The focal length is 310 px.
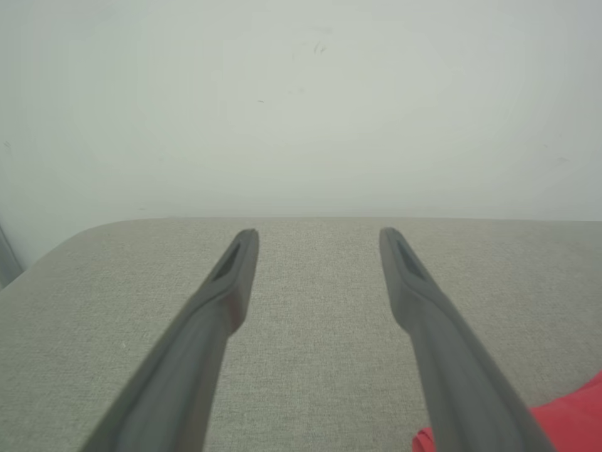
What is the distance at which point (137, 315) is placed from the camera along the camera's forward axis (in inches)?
12.68

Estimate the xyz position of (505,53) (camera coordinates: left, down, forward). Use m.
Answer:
(-0.376, -0.320, 0.517)

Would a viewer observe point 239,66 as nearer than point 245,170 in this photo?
Yes

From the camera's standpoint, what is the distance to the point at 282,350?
277 millimetres

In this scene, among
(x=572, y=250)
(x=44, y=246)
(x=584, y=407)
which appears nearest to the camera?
(x=584, y=407)

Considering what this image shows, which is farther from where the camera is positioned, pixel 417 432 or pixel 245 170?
pixel 245 170

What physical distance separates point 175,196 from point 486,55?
68.0cm

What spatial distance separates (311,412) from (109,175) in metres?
0.650

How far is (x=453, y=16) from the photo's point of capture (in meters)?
0.496

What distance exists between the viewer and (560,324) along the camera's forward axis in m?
0.285

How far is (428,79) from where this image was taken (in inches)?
21.44

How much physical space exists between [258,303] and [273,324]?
3.3cm

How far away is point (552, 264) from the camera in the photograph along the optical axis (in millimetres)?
371

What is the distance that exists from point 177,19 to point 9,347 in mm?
519

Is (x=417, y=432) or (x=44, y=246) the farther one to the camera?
(x=44, y=246)

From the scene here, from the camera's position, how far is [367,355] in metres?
0.268

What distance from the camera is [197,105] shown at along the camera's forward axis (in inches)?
23.34

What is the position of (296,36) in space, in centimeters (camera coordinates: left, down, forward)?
(0.9, -33.0, 52.4)

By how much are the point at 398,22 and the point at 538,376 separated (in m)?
0.551

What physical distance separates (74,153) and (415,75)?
0.692 m

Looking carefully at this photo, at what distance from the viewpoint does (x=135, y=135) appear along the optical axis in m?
0.628

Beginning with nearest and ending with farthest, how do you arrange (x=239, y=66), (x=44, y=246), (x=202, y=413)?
(x=202, y=413) < (x=239, y=66) < (x=44, y=246)

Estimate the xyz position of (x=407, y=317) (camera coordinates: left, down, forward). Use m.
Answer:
(-0.027, 0.023, 0.077)
